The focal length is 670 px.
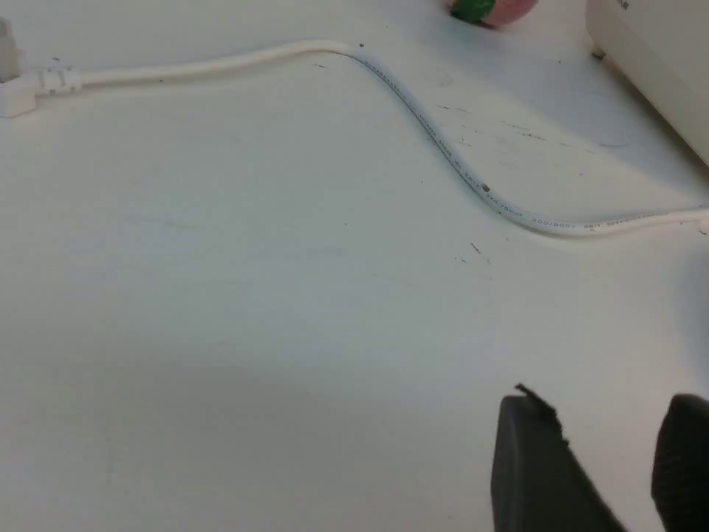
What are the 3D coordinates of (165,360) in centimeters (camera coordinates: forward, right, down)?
(20.6, -5.8, 2.9)

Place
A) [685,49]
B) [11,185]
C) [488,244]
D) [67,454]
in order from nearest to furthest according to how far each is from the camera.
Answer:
[67,454] < [11,185] < [488,244] < [685,49]

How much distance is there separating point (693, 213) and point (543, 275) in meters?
0.129

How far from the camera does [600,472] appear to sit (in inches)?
9.16

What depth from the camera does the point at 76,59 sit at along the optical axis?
298mm

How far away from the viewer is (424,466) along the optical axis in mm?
211

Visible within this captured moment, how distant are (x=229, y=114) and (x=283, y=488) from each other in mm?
180

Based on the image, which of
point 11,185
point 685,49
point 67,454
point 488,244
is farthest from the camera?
point 685,49

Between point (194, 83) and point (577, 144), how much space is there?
221mm

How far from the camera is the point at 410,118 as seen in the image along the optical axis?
1.164 feet

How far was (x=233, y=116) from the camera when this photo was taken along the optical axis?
306 millimetres

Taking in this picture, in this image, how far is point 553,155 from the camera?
375 millimetres

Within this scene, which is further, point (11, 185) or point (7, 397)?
point (11, 185)

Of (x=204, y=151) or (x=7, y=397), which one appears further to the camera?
(x=204, y=151)

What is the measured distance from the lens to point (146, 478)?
0.587 feet

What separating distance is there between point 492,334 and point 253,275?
0.316ft

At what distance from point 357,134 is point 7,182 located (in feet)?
0.519

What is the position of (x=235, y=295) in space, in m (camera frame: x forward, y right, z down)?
(0.233, -0.042, 0.010)

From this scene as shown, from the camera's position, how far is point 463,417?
22.9 cm

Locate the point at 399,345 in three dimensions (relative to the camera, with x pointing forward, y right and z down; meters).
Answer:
(0.242, 0.016, 0.029)

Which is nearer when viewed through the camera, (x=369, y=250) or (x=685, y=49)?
(x=369, y=250)

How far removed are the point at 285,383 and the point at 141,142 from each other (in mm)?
124

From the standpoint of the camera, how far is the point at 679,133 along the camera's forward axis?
423 millimetres
